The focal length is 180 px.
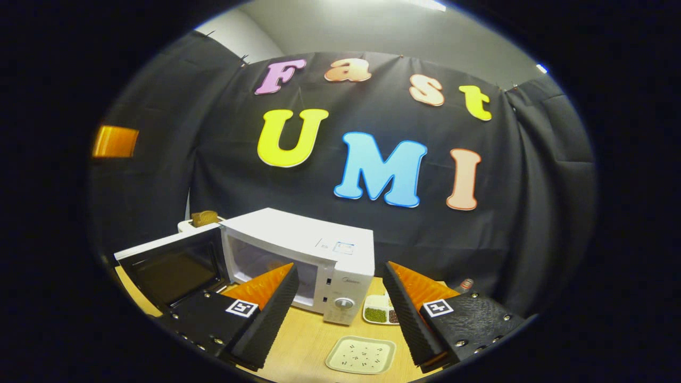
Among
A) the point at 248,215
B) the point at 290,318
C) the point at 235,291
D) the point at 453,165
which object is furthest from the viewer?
the point at 453,165

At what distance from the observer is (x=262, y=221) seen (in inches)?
17.45

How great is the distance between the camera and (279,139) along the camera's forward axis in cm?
66.3

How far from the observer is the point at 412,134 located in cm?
60.2

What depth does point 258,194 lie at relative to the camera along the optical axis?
2.211ft

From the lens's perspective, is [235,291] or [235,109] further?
[235,109]

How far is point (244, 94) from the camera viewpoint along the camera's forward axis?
2.232 feet

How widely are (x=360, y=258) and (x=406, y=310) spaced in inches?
10.72

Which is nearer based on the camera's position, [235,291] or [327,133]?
[235,291]

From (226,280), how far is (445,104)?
1162 millimetres

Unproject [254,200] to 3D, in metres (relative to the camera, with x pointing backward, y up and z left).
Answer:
(-0.677, -0.027, 0.382)

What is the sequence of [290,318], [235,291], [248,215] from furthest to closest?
[248,215], [290,318], [235,291]

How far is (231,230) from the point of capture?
1.130ft

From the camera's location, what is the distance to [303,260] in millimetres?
328

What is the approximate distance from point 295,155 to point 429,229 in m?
0.62

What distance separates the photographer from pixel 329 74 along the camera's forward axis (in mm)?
640

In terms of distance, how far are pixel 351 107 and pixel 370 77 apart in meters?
0.23

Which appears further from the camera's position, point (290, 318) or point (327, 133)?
point (327, 133)

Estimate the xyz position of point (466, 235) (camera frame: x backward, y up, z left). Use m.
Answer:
(-0.555, -0.197, -0.530)

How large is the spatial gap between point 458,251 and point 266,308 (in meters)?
0.75

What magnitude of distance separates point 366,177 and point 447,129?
445mm

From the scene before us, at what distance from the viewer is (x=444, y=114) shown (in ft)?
1.91

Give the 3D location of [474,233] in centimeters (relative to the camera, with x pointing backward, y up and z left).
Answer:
(-54.9, -18.7, -57.2)
